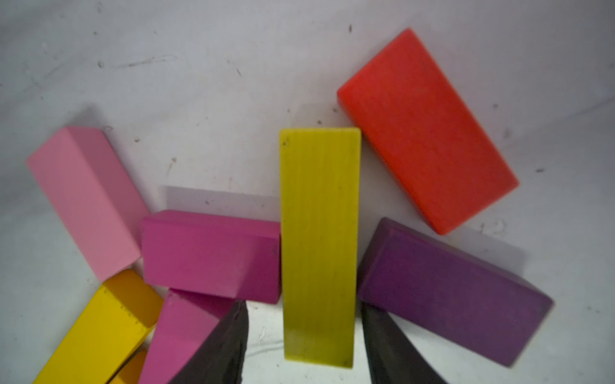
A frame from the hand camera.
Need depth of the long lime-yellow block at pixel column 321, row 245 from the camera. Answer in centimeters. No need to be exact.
About 8 cm.
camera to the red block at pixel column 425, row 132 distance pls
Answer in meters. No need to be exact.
Its depth is about 0.07 m.
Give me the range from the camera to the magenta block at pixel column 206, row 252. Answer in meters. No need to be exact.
Estimated at 0.09 m.
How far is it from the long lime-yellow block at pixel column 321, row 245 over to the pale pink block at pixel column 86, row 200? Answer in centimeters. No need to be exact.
Around 10 cm, point to point.
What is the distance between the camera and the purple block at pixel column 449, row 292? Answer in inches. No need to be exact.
3 in or so.
